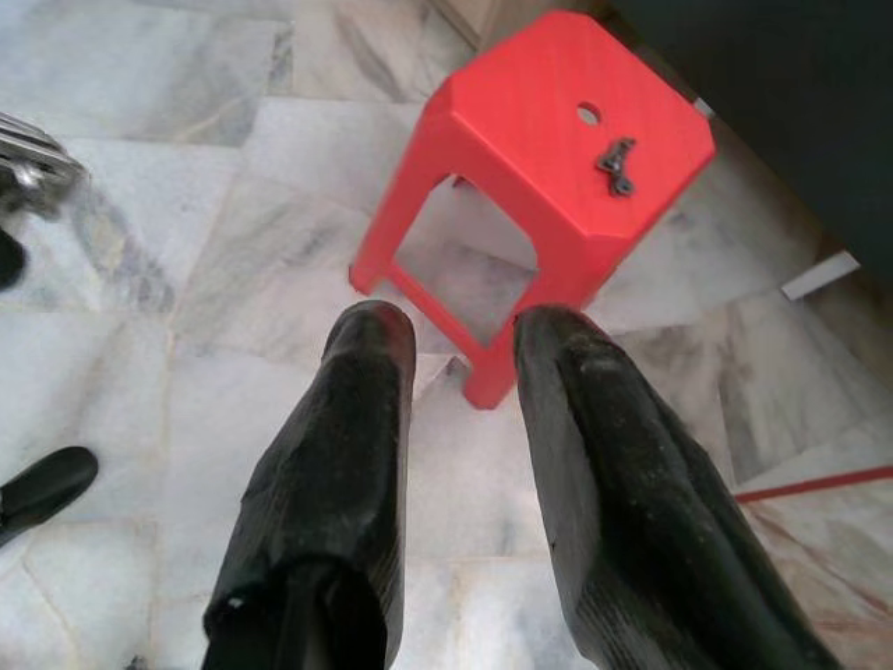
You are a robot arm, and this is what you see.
the red stool seat at (500, 126) longest visible dimension (cm) ... 44.3
width of the red stool seat at (500, 126) (cm) ... 26.9
